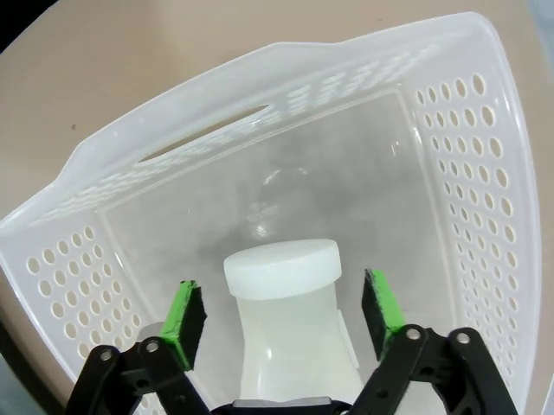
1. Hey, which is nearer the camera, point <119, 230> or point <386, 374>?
Point <386, 374>.
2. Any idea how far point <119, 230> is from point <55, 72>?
0.114 m.
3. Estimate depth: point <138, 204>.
0.167 m.
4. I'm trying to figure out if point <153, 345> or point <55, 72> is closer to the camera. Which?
Point <153, 345>.
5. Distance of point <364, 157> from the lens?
0.158 m.
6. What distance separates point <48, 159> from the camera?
0.163 m.
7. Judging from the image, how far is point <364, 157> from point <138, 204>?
0.128 m.
